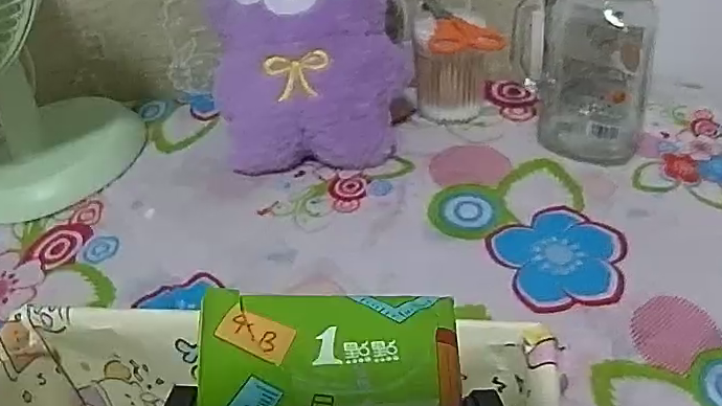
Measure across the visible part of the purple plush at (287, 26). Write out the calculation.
Physical span: about 12.0 cm
Edge pixels: (217, 33), (384, 18)
Span in the image = sqrt((384 - 217)^2 + (33 - 18)^2) = 168 px
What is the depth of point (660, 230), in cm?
36.6
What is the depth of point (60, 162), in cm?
47.3
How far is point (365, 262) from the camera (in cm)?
37.9
